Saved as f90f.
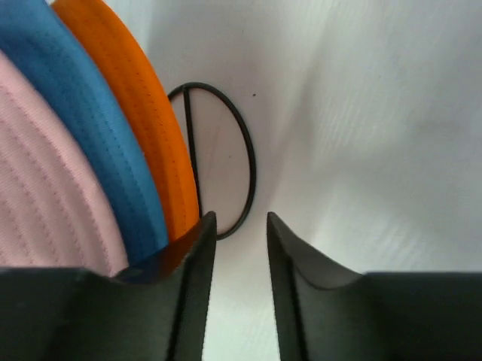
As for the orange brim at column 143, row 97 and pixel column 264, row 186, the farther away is pixel column 264, row 186.
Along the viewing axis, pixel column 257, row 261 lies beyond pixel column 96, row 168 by 5.2 in.
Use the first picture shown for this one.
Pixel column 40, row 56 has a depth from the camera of 4.0 in.
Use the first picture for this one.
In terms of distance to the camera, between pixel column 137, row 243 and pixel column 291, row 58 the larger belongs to pixel column 291, row 58.
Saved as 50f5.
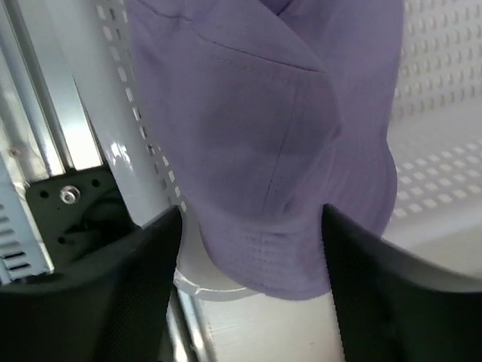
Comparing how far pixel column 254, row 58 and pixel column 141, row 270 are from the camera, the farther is pixel column 254, row 58.
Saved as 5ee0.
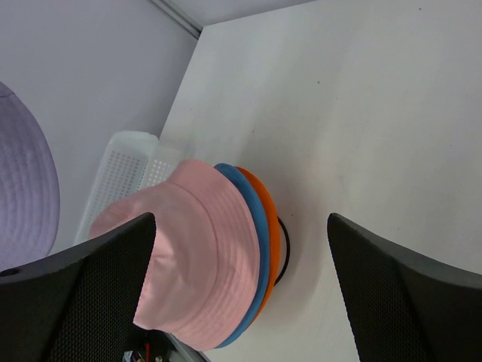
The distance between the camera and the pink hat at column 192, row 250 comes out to 12.4 in.
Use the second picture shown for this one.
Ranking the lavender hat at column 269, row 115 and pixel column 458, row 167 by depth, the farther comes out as pixel column 458, row 167.
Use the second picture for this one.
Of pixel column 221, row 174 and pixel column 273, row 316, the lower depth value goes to pixel column 221, row 174.
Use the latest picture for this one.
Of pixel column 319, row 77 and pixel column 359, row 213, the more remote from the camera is pixel column 319, row 77.
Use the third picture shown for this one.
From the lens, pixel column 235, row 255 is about 13.4 in away.
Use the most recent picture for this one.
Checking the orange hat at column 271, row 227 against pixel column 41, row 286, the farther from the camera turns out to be the orange hat at column 271, row 227.
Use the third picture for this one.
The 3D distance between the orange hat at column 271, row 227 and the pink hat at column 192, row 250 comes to 4.2 in.
